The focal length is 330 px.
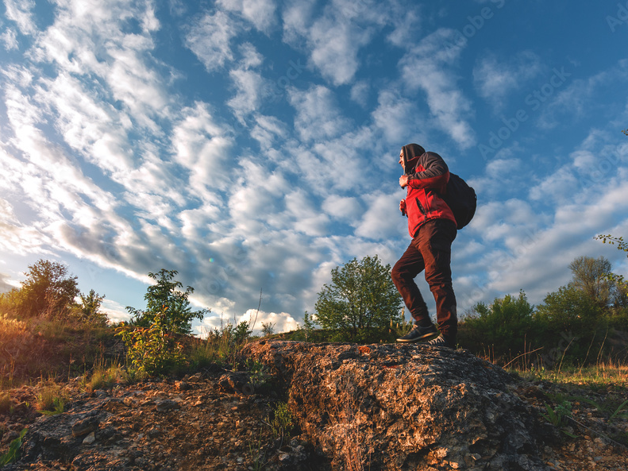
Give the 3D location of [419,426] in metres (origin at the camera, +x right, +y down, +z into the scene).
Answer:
(0.91, 1.65, 2.89)

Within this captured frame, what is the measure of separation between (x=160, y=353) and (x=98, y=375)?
944 mm

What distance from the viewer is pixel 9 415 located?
4.27 m

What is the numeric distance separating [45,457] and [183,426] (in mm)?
1306

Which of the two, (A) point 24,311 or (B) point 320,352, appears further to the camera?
(A) point 24,311

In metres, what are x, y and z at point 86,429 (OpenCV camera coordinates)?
(-2.41, 2.05, 3.45)

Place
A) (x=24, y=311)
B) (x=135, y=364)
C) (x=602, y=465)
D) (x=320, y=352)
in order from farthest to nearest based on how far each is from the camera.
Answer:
(x=24, y=311) > (x=135, y=364) > (x=320, y=352) > (x=602, y=465)

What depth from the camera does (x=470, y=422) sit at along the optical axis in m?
2.80

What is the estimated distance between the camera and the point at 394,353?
3.81m

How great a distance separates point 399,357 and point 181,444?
2.41 m

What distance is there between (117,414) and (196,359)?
144 cm

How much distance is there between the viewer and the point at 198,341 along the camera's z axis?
684 centimetres

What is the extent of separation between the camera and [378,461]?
2940 mm

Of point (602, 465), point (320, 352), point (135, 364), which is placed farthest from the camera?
point (135, 364)

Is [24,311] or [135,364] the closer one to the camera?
[135,364]

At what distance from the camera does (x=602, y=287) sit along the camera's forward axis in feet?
115

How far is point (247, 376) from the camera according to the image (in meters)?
4.39

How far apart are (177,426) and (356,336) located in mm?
9437

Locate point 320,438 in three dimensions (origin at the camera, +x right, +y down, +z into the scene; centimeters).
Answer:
(6, 205, 337)

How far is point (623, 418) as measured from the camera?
3.49 m

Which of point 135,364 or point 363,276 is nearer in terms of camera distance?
point 135,364

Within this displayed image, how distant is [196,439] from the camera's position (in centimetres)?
336

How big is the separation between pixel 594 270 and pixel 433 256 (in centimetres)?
4350
